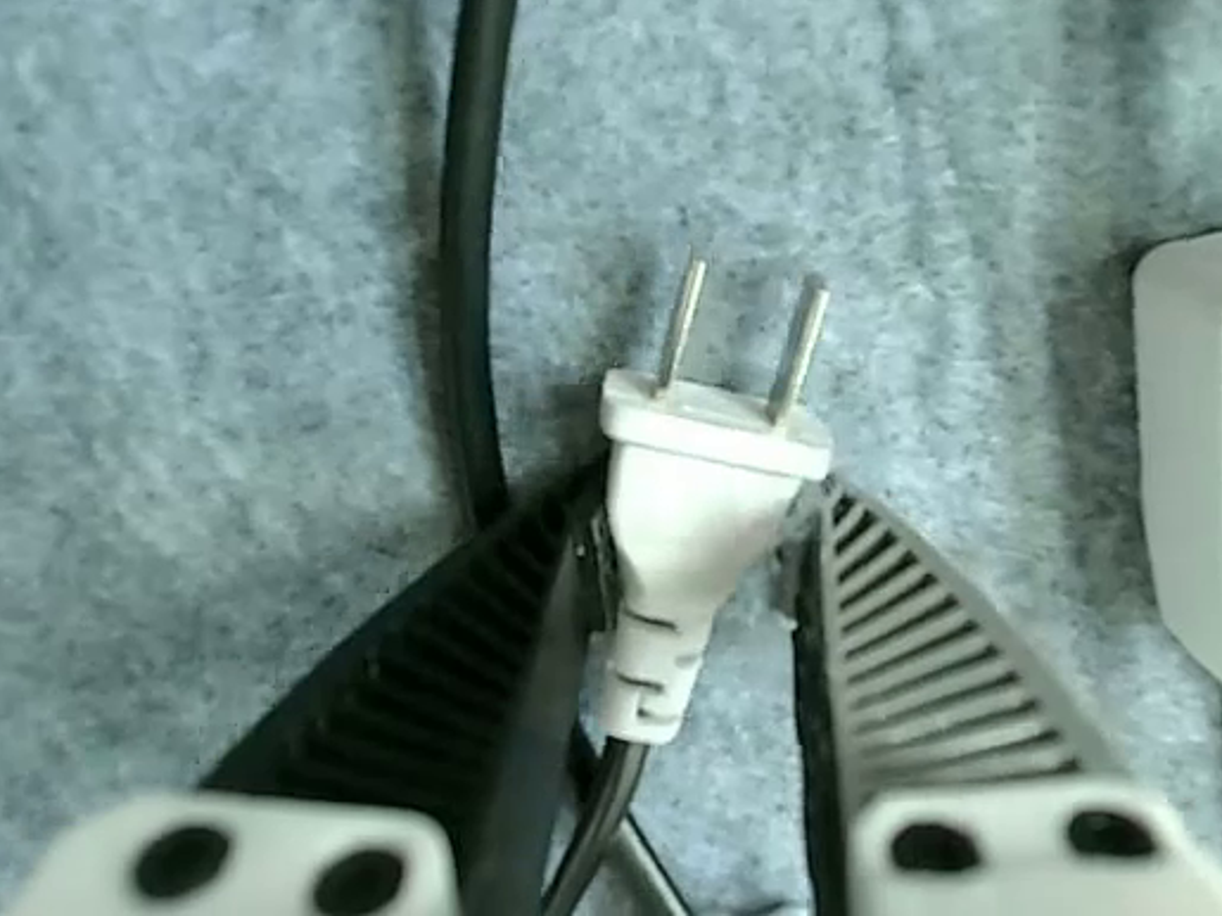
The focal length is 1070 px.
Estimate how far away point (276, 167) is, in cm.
12.5
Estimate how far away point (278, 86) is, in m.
0.123
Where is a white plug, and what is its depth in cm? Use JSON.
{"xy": [710, 463], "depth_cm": 11.3}
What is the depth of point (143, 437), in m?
0.134
